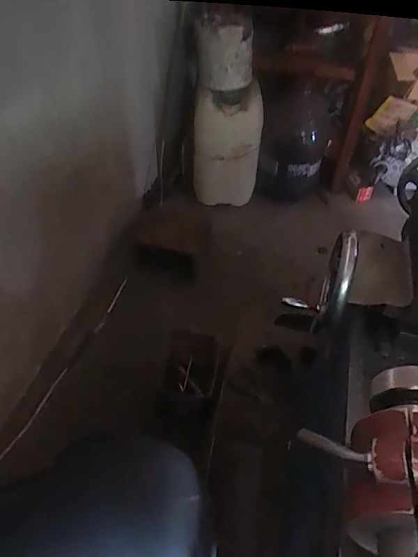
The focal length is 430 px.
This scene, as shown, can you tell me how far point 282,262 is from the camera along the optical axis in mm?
2021

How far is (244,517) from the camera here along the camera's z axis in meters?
0.804

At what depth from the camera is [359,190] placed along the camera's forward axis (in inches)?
71.59

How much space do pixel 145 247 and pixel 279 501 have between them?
0.882 metres

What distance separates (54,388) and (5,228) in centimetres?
42.1

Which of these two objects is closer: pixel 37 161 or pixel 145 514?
pixel 145 514

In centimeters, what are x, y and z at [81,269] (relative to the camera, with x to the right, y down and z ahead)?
(-40.1, -3.0, 134.1)

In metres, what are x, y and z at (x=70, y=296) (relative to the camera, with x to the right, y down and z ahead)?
(-0.440, 0.057, 1.353)

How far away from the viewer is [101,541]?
27.8 cm

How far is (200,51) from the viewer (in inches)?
57.82

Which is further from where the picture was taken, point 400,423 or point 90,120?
point 90,120

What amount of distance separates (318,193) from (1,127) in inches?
53.87

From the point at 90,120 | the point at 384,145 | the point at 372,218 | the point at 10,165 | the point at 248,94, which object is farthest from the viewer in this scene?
the point at 372,218

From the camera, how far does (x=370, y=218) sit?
6.269ft

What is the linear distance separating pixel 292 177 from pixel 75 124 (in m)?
1.081

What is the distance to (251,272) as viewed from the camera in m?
1.973

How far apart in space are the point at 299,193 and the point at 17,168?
1.186 m

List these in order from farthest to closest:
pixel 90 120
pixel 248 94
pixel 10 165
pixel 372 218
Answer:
pixel 372 218, pixel 248 94, pixel 10 165, pixel 90 120

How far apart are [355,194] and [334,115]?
0.347 m

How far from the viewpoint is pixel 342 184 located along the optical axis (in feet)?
5.946

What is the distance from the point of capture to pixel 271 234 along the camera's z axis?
1.871 meters

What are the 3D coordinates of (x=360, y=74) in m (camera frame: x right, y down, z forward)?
(0.583, -0.786, 1.635)

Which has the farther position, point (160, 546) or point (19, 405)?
point (19, 405)
